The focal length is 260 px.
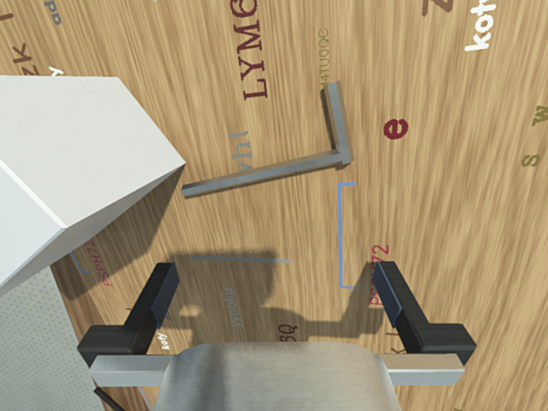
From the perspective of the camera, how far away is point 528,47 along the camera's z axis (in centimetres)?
8.8

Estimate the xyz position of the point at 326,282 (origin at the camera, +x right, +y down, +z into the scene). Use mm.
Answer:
(29, 43, 147)

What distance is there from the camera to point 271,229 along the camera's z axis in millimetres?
140

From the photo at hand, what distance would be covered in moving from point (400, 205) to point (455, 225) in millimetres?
26

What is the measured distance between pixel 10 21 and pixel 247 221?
0.473 ft

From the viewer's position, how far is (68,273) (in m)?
0.194

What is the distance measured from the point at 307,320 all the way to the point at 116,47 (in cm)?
17.3

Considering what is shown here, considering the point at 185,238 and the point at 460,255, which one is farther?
the point at 185,238

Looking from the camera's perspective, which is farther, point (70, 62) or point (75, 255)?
point (75, 255)

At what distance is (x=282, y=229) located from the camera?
0.454 feet

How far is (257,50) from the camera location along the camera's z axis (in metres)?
0.105

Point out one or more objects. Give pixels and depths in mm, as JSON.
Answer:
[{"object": "hex key", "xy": [295, 163], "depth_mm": 116}, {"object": "block", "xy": [69, 165], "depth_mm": 84}]

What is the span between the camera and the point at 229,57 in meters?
0.109

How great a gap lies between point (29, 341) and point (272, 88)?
2581 mm

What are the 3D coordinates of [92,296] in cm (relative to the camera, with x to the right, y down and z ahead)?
(-13.7, 6.9, 19.9)

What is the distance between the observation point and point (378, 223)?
126 millimetres

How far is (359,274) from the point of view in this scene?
140 millimetres

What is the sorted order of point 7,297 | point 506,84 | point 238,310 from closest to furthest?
point 506,84
point 238,310
point 7,297
